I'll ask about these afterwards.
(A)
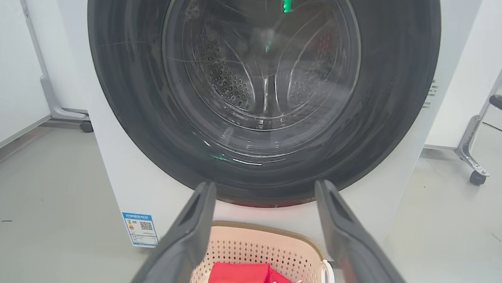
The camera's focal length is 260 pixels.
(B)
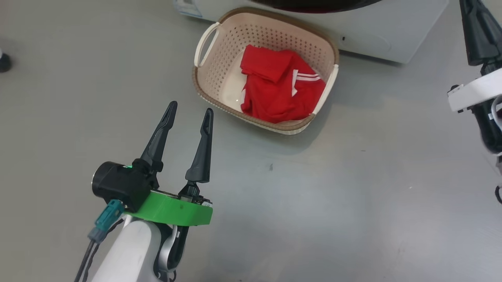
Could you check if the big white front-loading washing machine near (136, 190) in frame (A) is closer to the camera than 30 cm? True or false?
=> False.
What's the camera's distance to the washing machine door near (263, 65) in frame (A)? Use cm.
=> 42.9 cm.
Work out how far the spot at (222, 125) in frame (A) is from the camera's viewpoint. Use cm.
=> 44.8 cm.
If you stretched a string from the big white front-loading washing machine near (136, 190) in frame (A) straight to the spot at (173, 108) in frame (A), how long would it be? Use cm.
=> 19.6 cm.
